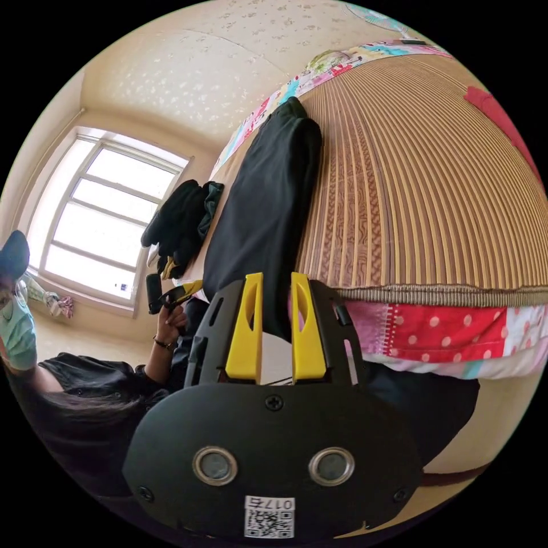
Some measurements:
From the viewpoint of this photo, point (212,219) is 549mm away.
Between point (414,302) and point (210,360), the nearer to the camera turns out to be point (210,360).
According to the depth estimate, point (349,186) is 148mm from the camera.
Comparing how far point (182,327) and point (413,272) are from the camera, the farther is point (182,327).
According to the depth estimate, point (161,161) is 1215mm from the camera.
